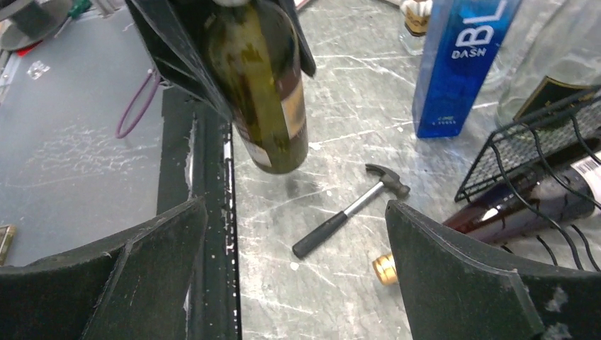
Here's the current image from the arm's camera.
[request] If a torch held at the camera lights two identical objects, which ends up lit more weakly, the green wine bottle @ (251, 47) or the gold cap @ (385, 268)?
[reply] The gold cap
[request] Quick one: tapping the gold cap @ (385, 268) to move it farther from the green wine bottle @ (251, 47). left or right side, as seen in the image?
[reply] Left
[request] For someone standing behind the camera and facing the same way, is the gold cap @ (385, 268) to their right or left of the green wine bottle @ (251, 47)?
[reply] Right
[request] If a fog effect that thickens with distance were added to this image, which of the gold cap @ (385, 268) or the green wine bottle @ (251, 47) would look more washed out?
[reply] The gold cap
